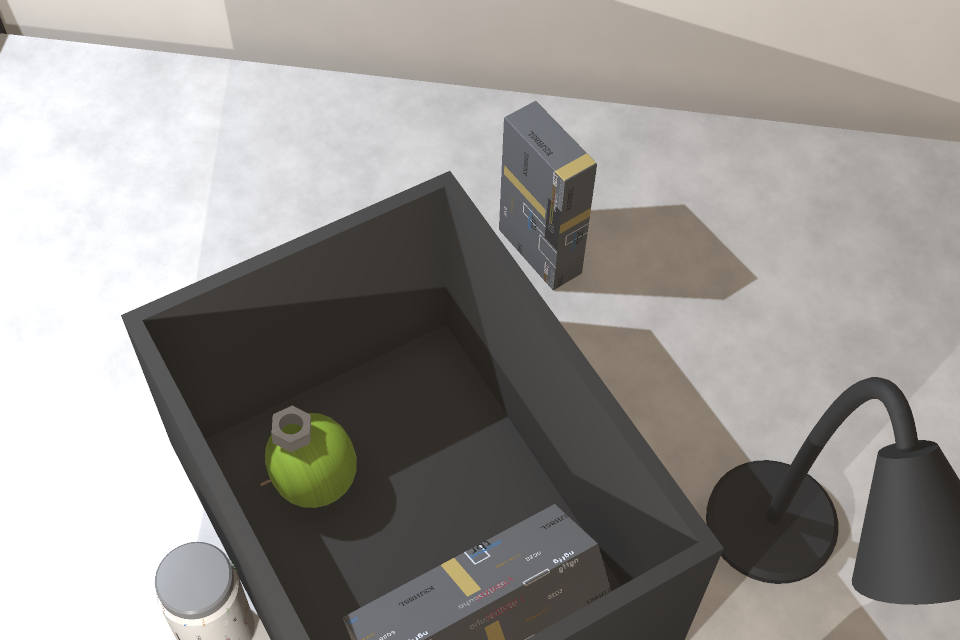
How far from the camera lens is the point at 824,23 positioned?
53.82 inches

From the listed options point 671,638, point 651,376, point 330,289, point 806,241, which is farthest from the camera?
point 806,241

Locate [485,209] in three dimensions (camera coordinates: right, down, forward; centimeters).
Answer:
(0.6, -11.6, 139.1)

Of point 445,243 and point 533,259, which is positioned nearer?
point 445,243

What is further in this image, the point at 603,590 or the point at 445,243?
the point at 445,243

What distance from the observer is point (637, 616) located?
970 mm

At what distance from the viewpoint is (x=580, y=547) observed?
3.542ft

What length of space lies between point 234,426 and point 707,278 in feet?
1.622

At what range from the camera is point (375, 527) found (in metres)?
1.190

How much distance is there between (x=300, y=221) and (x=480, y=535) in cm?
39.9

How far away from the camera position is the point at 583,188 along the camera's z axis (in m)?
1.219

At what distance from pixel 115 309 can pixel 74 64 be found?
1.126 feet

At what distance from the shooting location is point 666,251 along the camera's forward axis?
136.5cm

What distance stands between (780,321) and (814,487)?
0.192 metres

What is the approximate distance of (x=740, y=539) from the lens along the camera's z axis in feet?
3.847

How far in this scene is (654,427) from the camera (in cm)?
125.3

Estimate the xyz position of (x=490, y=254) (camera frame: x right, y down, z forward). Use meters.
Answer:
(0.009, -0.054, 1.094)
